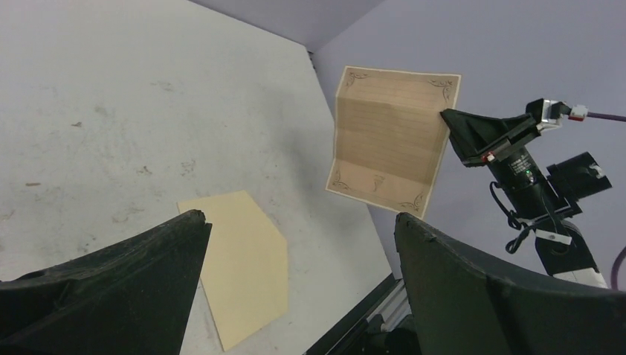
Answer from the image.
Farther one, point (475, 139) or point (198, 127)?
point (198, 127)

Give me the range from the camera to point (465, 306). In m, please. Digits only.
0.080

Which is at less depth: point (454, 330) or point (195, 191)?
point (454, 330)

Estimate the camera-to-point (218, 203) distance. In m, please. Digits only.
0.519

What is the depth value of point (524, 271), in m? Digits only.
0.081

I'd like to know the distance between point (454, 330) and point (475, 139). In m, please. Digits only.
0.442

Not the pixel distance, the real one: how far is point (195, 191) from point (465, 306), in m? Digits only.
0.468

